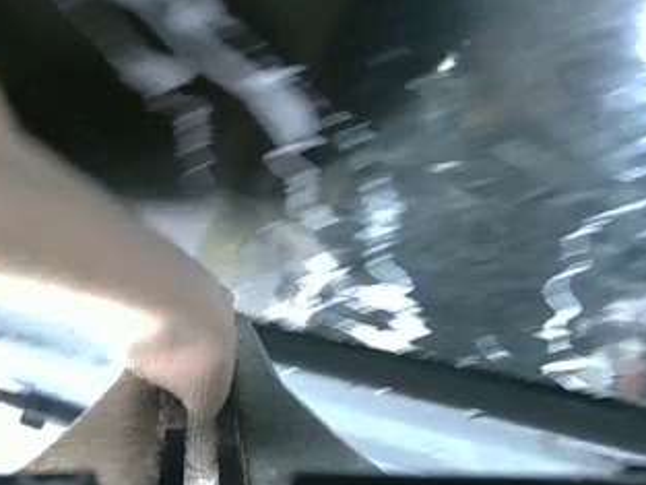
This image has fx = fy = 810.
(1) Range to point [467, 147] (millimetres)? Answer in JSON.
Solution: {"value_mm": 92}
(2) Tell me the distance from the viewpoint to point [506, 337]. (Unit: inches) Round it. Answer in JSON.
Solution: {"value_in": 6}
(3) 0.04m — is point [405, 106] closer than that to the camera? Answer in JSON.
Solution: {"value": false}
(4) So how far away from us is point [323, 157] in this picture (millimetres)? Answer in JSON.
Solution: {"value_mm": 104}
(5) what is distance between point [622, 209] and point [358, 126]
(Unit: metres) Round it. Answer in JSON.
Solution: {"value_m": 0.03}
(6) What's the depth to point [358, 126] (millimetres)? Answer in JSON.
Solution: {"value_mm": 94}
